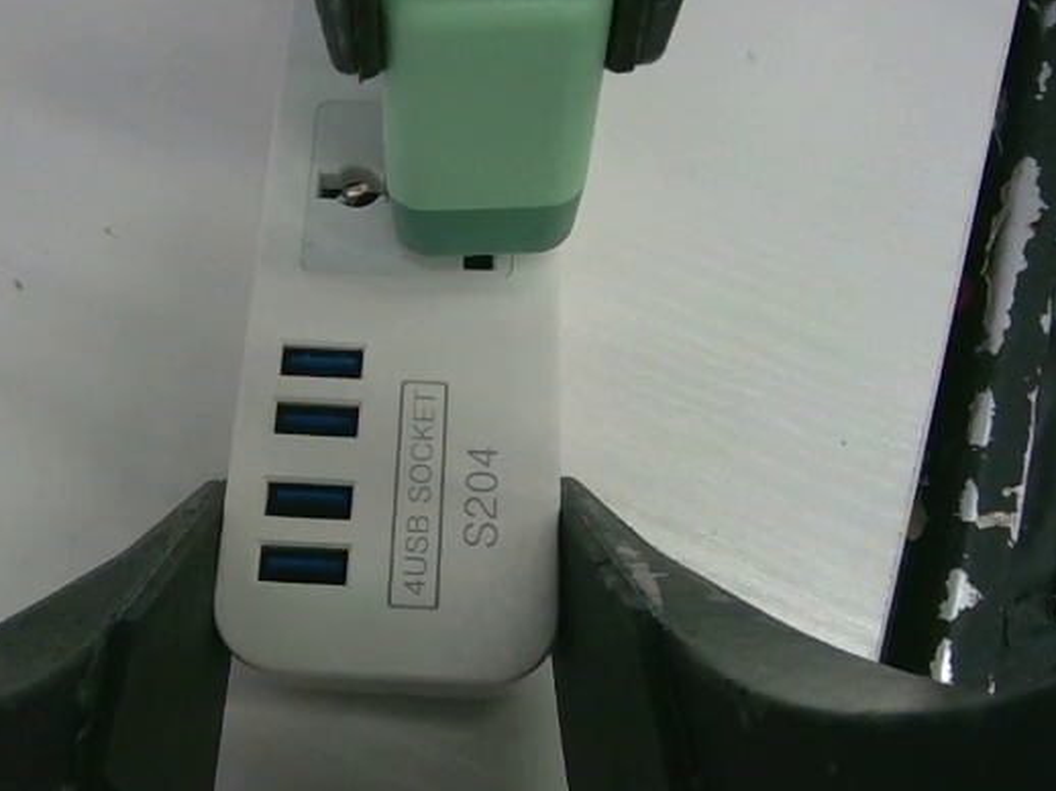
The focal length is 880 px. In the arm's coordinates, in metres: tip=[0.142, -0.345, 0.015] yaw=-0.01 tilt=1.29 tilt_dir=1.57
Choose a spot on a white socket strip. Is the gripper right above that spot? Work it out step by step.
White socket strip: at (486, 406)
Where the gripper would land: (393, 498)
Gap right in the image ~ 0.015 m
Gap up in the image ~ 0.007 m
Image right, in the arm's axes = (cos(yaw), sin(yaw)) = (cos(-0.01), sin(-0.01)) = (1.000, -0.010)
Image up, in the arm's axes = (-sin(yaw), cos(yaw)) = (0.010, 1.000)
Move = gap right * image right + gap up * image up = 0.015 * (1.000, -0.010) + 0.007 * (0.010, 1.000) = (0.015, 0.007) m
Target = tip + move = (0.142, -0.345) + (0.015, 0.007) = (0.157, -0.338) m
Distance to move = sqrt(0.015**2 + 0.007**2) = 0.017 m
Lined up (within 0.02 m)? 0.017 < 0.02, so yes
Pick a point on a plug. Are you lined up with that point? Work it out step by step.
Plug: at (480, 90)
Where the gripper would land: (393, 498)
Gap right in the image ~ 0.013 m
Gap up in the image ~ 0.028 m
Image right, in the arm's axes = (cos(yaw), sin(yaw)) = (cos(-0.01), sin(-0.01)) = (1.000, -0.010)
Image up, in the arm's axes = (-sin(yaw), cos(yaw)) = (0.010, 1.000)
Move = gap right * image right + gap up * image up = 0.013 * (1.000, -0.010) + 0.028 * (0.010, 1.000) = (0.013, 0.028) m
Target = tip + move = (0.142, -0.345) + (0.013, 0.028) = (0.155, -0.317) m
Distance to move = sqrt(0.013**2 + 0.028**2) = 0.031 m
Lined up (within 0.02 m)? 0.031 >= 0.02, so no
